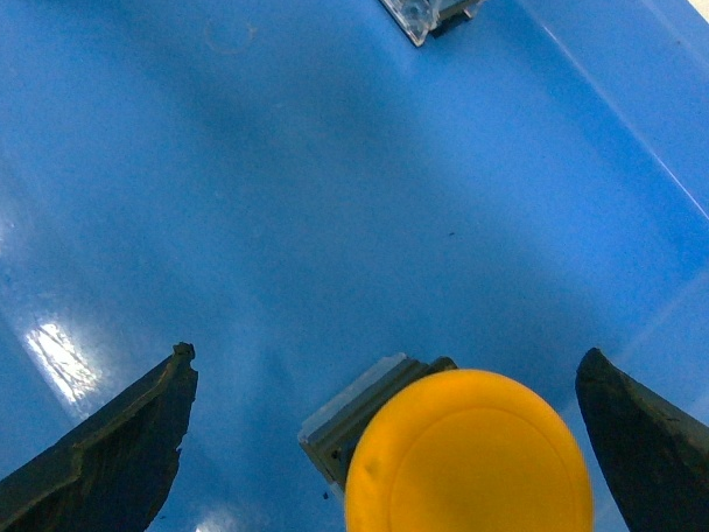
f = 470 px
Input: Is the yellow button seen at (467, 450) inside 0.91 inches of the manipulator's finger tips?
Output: No
